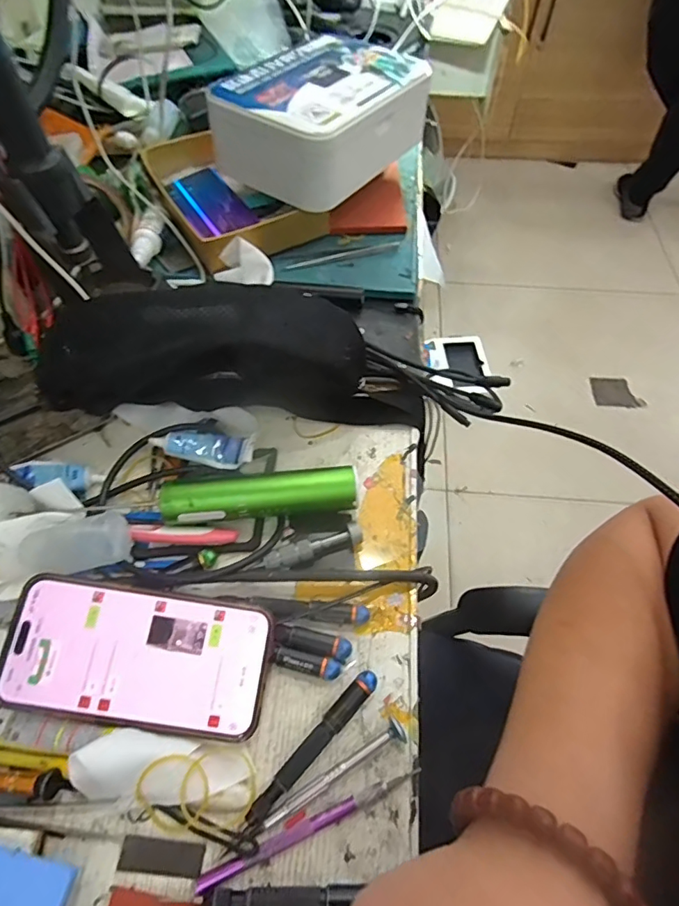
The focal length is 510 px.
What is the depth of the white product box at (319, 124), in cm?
55.5
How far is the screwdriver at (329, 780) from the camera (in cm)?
29.9
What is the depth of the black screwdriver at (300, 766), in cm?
30.8
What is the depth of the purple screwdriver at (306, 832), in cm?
28.7
